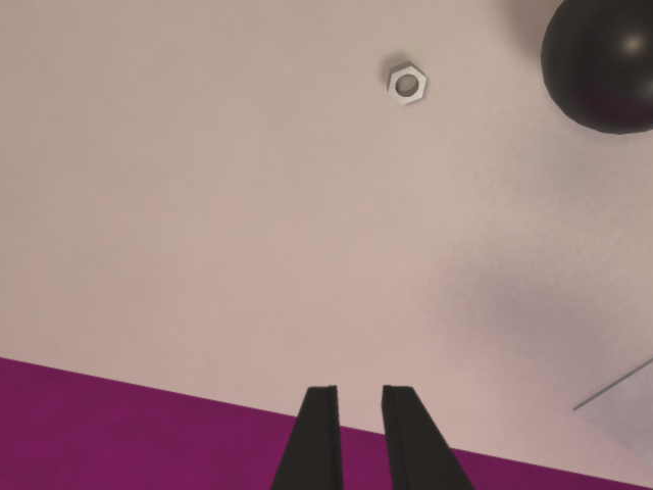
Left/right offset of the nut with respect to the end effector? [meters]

That's 0.043 m to the right.

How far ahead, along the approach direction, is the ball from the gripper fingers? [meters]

Approximately 0.145 m.

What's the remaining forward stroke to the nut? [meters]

The nut is 0.205 m ahead.

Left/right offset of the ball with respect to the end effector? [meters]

About 0.109 m to the right.

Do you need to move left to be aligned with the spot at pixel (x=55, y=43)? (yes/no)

yes

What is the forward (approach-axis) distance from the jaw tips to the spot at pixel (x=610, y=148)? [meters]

0.208 m along the approach axis.

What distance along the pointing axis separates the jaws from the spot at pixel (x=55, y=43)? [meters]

The spot at pixel (x=55, y=43) is 0.212 m ahead.

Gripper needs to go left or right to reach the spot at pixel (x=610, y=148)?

Going by the photo, right.

